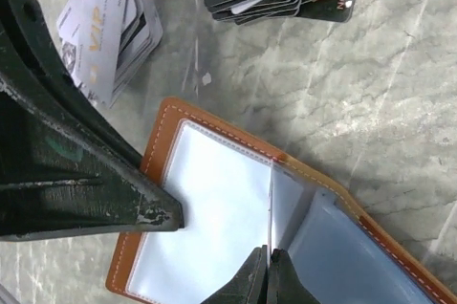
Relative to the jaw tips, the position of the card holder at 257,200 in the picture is higher.
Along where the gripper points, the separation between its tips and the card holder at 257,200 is 3 cm.
